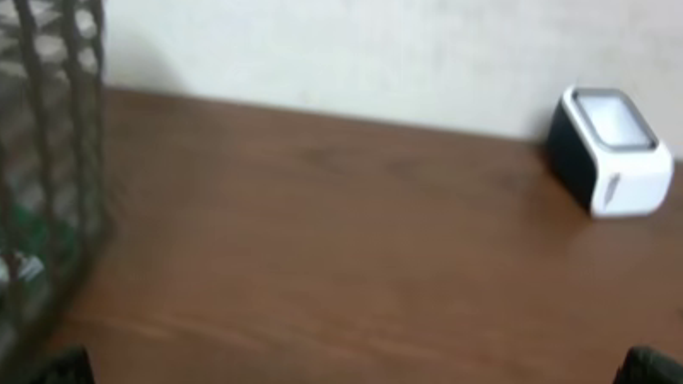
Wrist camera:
The camera is separated from the spot at x=659, y=173 by 20.5 inches.
The estimated depth of the spot at x=210, y=7 from the camera is 23.8 inches.
From the look of it, the spot at x=347, y=383 is 14.0 inches from the camera.
In this photo, of the spot at x=2, y=142 and the spot at x=357, y=81, the more distant one is the spot at x=357, y=81.
